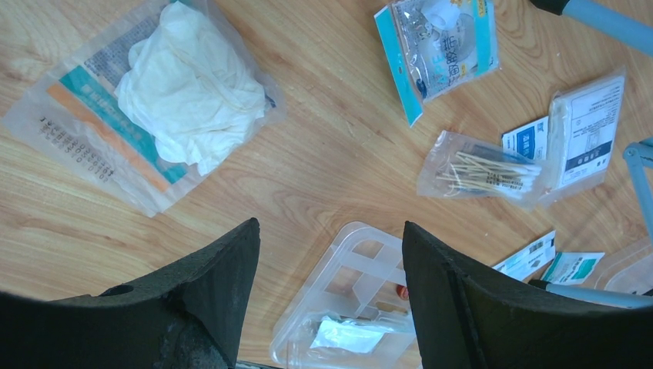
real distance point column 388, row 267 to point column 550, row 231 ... 22.3 cm
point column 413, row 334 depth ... 38.1 cm
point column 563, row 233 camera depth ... 41.1 cm
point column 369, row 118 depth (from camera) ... 24.9 cm
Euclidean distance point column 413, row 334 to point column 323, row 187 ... 22.9 cm
